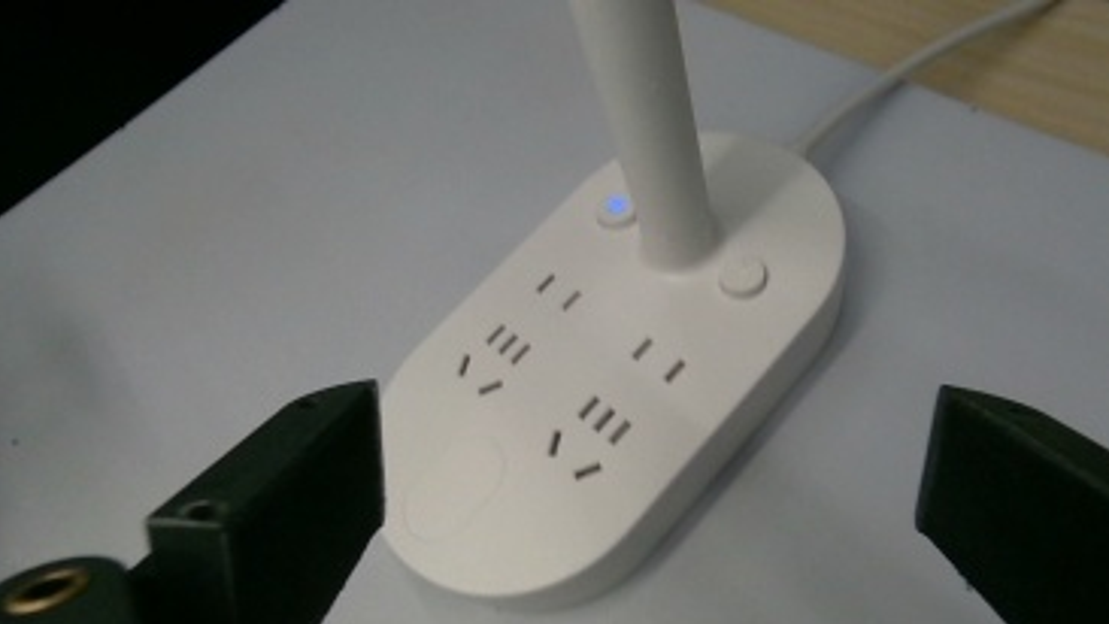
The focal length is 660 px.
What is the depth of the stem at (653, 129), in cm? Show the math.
True size ~ 2.1 cm
Endpoints: (615, 137), (695, 121)
Size in pixels = sqrt((695 - 615)**2 + (137 - 121)**2) = 82 px
Distance = focal length * true size / size in pixels = 660 * 2.1 / 82 = 16.9 cm
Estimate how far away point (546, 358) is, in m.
0.208
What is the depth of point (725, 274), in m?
0.202
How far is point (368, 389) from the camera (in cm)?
9.0
